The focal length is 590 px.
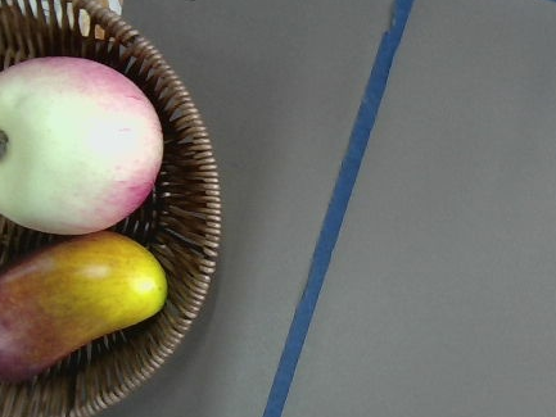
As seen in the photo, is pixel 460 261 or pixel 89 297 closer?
pixel 89 297

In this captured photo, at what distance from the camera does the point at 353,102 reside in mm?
324

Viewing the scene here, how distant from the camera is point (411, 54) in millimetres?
317

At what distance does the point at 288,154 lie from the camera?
331 mm

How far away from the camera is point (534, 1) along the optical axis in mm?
307

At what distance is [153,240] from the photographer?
0.335m

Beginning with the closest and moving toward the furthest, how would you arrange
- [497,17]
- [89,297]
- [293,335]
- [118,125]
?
[118,125] → [89,297] → [497,17] → [293,335]

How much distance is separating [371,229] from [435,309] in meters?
0.059

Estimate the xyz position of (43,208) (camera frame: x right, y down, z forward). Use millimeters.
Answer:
(-101, 0, 267)

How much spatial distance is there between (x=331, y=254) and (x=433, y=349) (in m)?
0.080

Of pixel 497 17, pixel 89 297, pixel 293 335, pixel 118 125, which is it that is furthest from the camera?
pixel 293 335

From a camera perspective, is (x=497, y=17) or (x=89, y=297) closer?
(x=89, y=297)

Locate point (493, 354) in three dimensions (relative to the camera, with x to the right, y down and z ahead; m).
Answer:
(0.124, 0.084, 0.330)

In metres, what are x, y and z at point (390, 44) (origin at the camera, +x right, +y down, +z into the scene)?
(0.061, -0.089, 0.318)

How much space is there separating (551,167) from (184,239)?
0.203 metres

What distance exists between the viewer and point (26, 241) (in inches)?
13.53

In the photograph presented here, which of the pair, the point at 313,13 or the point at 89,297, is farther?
the point at 313,13

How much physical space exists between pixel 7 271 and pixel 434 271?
0.220 meters

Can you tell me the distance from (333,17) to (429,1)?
0.171 feet

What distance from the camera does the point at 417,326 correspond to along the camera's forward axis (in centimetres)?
33.3

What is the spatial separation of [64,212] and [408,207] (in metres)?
0.176

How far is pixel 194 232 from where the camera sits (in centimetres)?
31.1

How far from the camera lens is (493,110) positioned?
31.6cm
